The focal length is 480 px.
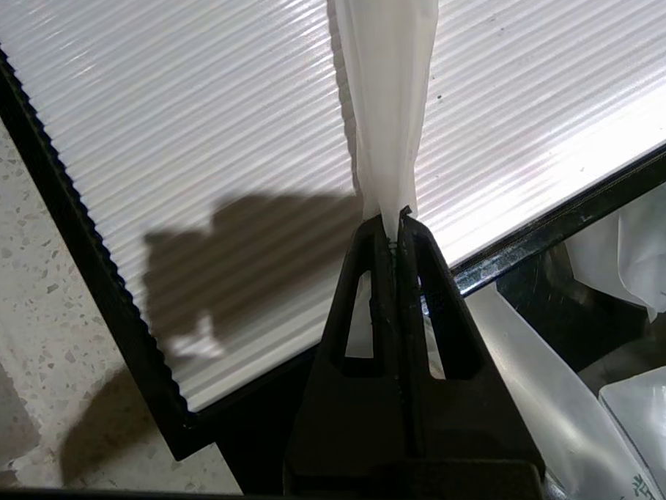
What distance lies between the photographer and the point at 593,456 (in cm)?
17.0

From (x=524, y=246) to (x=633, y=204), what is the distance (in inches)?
1.89

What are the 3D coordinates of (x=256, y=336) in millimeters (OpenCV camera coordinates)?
(-22, 25, 140)

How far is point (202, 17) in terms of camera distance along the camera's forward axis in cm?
14.9

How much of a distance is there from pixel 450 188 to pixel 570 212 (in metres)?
0.035

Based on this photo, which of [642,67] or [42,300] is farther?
[42,300]

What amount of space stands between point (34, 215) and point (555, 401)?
235 millimetres

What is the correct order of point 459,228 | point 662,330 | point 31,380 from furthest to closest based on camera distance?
point 31,380 > point 662,330 > point 459,228

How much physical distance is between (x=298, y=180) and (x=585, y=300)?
0.131 m

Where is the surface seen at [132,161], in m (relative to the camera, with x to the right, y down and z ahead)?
(-0.061, -0.027, 0.147)

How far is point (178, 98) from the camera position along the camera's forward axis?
148mm

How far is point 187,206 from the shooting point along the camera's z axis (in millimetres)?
145

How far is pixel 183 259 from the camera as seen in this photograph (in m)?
0.143

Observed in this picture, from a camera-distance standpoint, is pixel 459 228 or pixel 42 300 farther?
pixel 42 300

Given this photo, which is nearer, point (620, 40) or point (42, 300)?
point (620, 40)

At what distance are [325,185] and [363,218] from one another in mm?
15

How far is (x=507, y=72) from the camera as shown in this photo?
14.0 cm

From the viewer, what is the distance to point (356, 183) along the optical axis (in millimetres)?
141

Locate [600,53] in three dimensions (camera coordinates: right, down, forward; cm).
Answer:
(8.1, -5.9, 14.0)

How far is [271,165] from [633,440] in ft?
0.536

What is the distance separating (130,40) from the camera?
15.0 cm

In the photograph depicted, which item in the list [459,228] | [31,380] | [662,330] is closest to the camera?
[459,228]

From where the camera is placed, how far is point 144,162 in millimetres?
146
